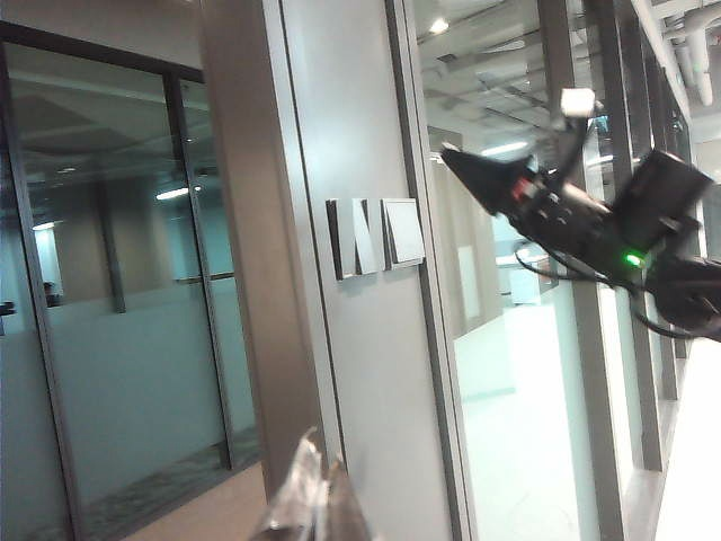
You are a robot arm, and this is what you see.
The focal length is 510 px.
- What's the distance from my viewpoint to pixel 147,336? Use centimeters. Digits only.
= 299.6
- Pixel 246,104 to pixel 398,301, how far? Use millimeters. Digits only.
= 293
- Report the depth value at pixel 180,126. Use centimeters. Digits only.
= 323.1
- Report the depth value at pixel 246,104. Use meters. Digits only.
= 0.496
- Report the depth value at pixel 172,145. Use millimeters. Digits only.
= 3227
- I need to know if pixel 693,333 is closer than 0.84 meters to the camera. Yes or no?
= Yes
